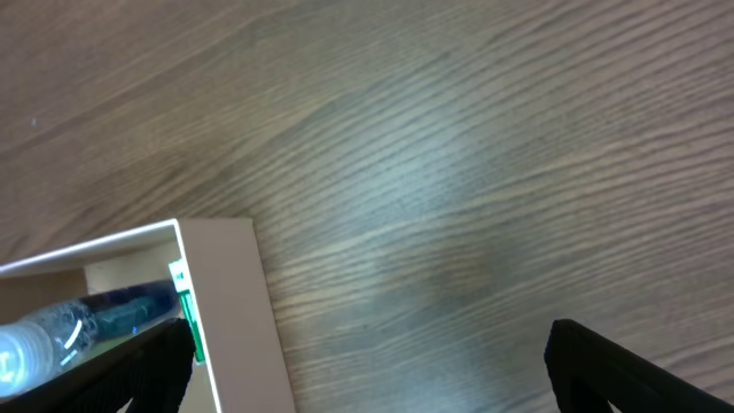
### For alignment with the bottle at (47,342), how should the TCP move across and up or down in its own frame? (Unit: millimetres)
To line the gripper up with the bottle at (47,342) in its own frame, it should move 204 millimetres to the left and 107 millimetres down.

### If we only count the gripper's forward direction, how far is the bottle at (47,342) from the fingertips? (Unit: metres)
About 0.105 metres, forward only.

